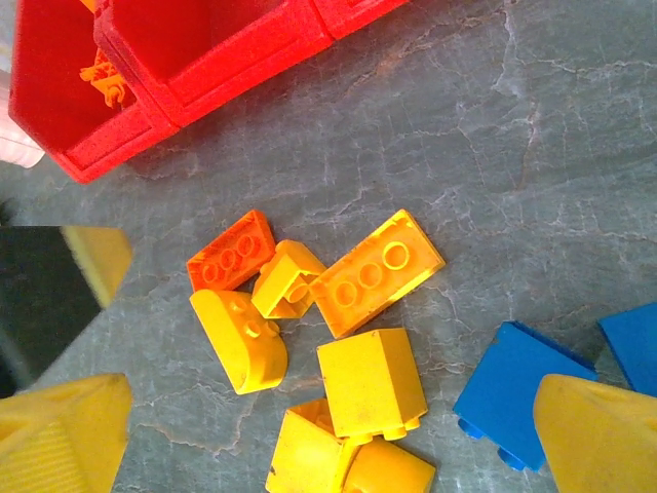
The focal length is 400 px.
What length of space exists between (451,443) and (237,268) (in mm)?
148

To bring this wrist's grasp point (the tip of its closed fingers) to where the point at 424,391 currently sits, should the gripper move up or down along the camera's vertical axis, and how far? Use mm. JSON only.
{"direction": "down", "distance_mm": 33}

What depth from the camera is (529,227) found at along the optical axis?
0.561ft

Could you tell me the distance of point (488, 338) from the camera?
0.566ft

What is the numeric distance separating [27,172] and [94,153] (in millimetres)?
217

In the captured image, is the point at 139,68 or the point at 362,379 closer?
the point at 362,379

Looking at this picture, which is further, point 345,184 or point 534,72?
point 345,184

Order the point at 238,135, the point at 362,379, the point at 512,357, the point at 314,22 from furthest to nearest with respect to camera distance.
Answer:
the point at 238,135, the point at 314,22, the point at 362,379, the point at 512,357

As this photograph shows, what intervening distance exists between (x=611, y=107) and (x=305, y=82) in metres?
0.164

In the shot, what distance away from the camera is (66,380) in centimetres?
34.0

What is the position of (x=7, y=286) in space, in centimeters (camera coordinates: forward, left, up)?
(13.4, 11.0, -1.4)

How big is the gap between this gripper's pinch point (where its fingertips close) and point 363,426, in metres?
0.081

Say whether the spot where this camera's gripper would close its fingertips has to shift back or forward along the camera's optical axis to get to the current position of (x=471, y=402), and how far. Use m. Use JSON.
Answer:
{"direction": "forward", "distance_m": 0.049}

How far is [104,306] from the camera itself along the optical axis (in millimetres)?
159

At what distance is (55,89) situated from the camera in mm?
314

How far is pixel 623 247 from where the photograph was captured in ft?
0.500

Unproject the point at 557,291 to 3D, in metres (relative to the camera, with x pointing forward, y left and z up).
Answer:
(0.162, -0.091, -0.019)

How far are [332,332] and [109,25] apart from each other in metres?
0.214

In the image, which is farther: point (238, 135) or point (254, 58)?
point (238, 135)

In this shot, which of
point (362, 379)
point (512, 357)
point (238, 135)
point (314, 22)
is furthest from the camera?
point (238, 135)

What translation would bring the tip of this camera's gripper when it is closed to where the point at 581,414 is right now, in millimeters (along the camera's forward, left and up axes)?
(-16, -48, 2)

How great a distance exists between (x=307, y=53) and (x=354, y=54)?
3.2 cm

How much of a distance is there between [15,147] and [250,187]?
317 millimetres

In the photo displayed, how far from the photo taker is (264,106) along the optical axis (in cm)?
26.6

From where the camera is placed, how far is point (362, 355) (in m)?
0.168

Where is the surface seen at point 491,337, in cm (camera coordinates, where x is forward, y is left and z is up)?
(17.2, -6.8, -4.1)

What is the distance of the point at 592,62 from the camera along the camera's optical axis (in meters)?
0.168
